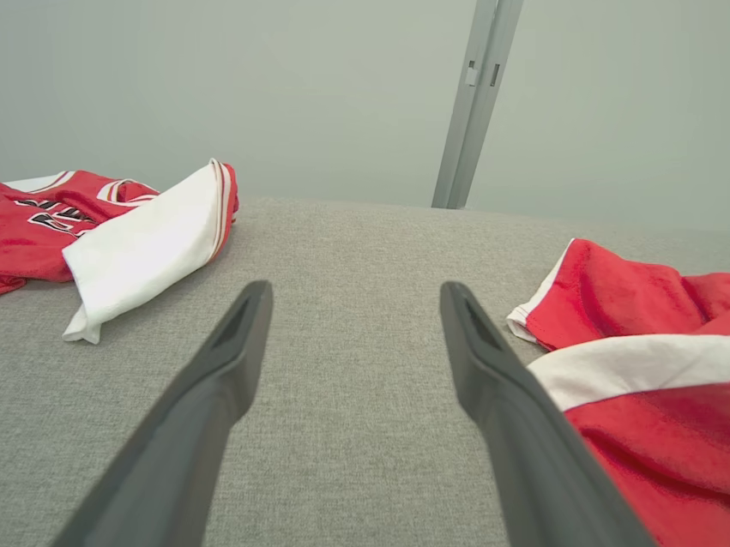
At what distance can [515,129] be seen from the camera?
0.700 metres

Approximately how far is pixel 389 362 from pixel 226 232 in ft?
0.500

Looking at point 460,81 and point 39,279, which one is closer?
point 39,279

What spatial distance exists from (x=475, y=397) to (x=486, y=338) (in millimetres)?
14

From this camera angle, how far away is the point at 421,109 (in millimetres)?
657

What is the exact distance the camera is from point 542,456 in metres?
0.068

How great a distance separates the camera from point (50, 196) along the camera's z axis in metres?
0.315

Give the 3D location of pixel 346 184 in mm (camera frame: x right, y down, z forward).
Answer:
(-30, -150, 701)

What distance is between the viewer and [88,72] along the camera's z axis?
554 mm

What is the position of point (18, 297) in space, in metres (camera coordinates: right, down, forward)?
(-0.219, 0.015, 0.249)

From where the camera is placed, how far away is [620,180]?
0.777m

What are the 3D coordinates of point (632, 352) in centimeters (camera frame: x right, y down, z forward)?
(13.3, 3.9, 21.1)

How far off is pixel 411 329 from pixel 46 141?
64.6 cm

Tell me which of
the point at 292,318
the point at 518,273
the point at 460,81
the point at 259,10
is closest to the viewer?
the point at 292,318

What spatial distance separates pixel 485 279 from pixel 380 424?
17.0 centimetres

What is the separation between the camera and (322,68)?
0.605m

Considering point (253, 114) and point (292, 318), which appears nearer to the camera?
point (292, 318)

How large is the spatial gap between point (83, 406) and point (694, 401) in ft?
0.971

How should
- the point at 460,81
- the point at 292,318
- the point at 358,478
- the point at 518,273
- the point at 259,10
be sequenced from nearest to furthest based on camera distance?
the point at 358,478
the point at 292,318
the point at 518,273
the point at 259,10
the point at 460,81

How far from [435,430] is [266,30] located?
57.3cm

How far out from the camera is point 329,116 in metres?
0.640

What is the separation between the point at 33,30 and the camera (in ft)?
1.687

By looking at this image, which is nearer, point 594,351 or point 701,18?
point 594,351
